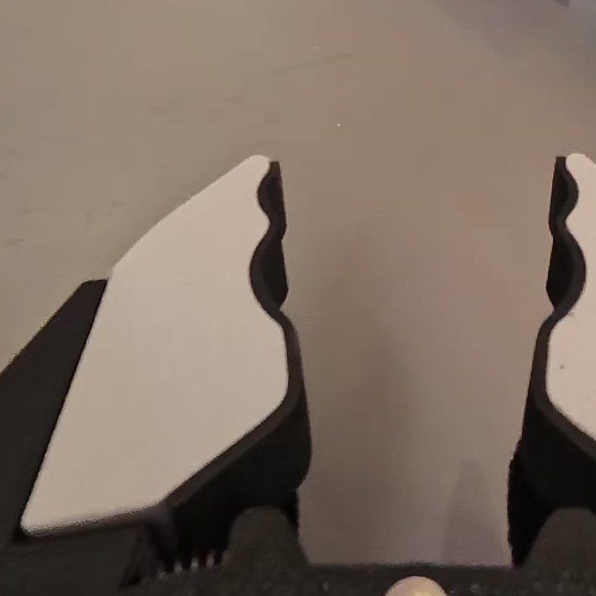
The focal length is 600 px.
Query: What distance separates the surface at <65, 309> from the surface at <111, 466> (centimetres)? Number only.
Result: 3.0
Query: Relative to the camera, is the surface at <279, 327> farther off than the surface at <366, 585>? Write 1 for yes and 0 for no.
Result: 1
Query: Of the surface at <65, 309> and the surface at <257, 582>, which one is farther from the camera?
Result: surface at <65, 309>
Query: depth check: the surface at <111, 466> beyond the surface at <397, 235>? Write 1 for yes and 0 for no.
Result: 0
